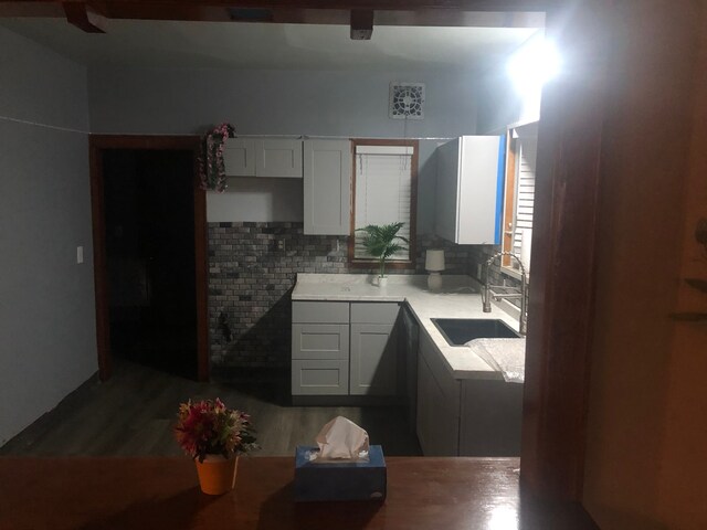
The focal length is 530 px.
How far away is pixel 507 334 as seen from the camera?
10.1 feet

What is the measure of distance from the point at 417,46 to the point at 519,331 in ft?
6.36

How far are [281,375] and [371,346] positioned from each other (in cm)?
105

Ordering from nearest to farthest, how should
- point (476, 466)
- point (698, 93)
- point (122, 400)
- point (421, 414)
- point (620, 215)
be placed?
point (698, 93) → point (620, 215) → point (476, 466) → point (421, 414) → point (122, 400)

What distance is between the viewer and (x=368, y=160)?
4363 mm

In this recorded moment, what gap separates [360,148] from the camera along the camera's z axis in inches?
171

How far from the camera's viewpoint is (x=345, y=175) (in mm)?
4160

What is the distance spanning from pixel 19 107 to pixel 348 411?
2995 millimetres

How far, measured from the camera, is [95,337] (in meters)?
4.40

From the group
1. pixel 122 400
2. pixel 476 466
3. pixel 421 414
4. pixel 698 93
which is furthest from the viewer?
pixel 122 400

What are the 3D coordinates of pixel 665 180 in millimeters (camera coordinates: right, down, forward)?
(514, -139, 876)

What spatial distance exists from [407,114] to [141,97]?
2.13 m

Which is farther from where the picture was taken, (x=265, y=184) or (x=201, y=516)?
(x=265, y=184)

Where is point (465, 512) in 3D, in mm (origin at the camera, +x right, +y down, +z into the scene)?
(231, 510, 1094)

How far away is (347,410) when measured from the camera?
4.02 metres

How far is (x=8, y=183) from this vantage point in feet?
10.5

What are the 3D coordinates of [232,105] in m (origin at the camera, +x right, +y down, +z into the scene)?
(-0.98, -1.29, 4.29)

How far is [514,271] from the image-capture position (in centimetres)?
334

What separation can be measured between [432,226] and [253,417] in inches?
81.9

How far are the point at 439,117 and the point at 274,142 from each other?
4.43 ft

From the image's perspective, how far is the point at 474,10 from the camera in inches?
42.3

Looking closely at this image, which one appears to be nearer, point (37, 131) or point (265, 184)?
point (37, 131)

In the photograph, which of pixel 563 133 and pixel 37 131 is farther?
pixel 37 131
